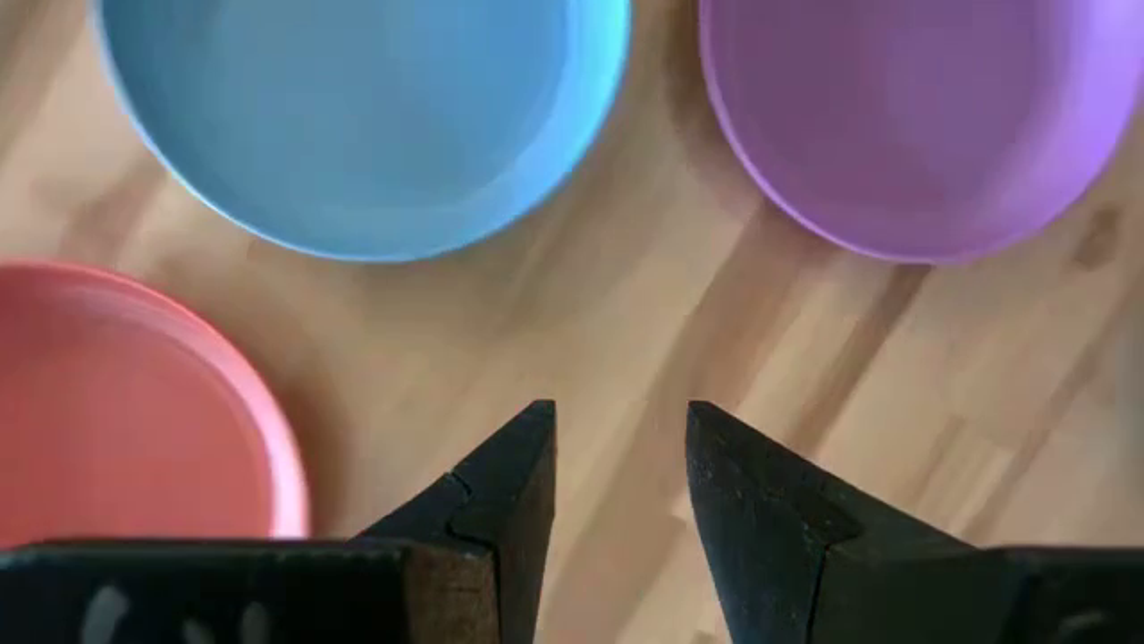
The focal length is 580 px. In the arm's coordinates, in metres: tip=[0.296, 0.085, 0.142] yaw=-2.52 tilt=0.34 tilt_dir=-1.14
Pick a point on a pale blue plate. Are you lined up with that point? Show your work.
Pale blue plate: at (370, 124)
Going straight down, the gripper lands at: (576, 365)
Offset right in the picture ≈ -0.087 m
Offset up in the picture ≈ 0.104 m
Picture right, in the arm's axes = (cos(yaw), sin(yaw)) = (cos(-2.52), sin(-2.52)) = (-0.813, -0.582)
Picture up, in the arm's axes = (-sin(yaw), cos(yaw)) = (0.582, -0.813)
Move = offset right × picture right + offset up × picture up = -0.087 × (-0.813, -0.582) + 0.104 × (0.582, -0.813) = (0.131, -0.034) m
New position = tip + move = (0.296, 0.085) + (0.131, -0.034) = (0.427, 0.051) m
Distance to move = √(0.131² + (-0.034)²) = 0.135 m
Lined up (within 0.02 m)? 0.135 ≥ 0.02, so no
